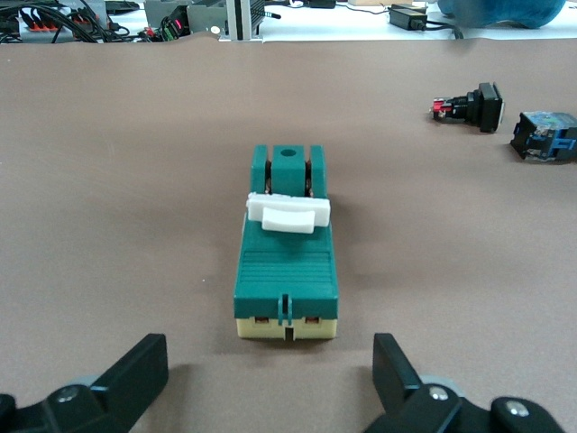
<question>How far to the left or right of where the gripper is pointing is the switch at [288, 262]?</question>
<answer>right: 0.9cm</answer>
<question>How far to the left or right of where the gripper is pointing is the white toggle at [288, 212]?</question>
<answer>right: 0.9cm</answer>
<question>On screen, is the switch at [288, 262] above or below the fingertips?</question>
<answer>above</answer>
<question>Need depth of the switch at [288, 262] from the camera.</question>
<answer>15.7cm</answer>
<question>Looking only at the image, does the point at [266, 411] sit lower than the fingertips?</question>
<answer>yes</answer>
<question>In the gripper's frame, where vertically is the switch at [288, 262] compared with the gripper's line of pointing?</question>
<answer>up: 4.4cm</answer>
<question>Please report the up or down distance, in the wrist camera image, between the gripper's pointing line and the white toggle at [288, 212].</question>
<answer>up: 6.5cm</answer>
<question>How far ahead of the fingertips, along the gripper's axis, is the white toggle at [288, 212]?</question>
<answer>1.1cm</answer>
